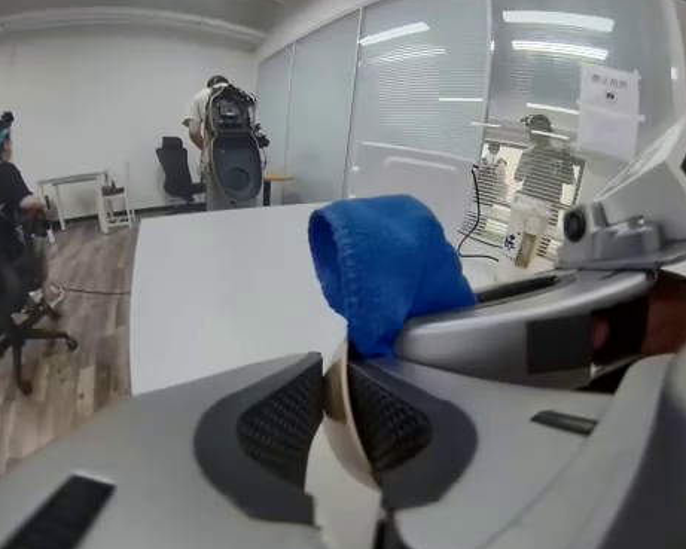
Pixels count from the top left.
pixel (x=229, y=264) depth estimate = 39.2 centimeters
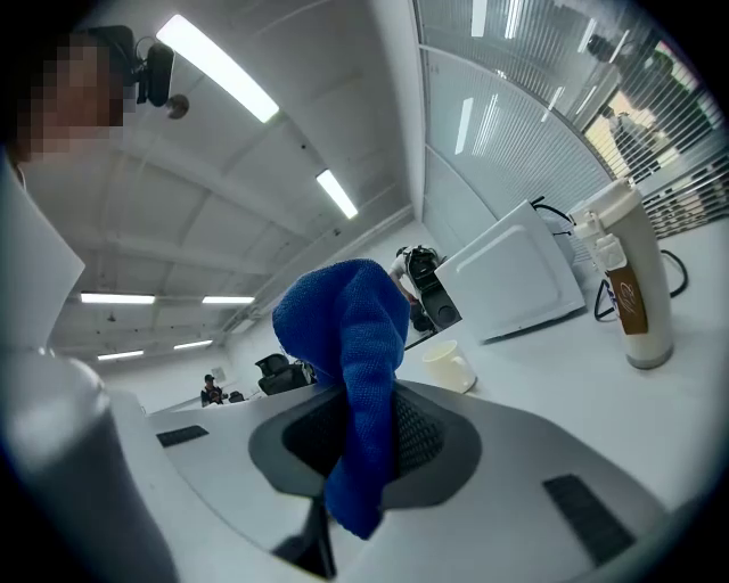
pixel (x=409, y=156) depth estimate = 218.6 centimeters
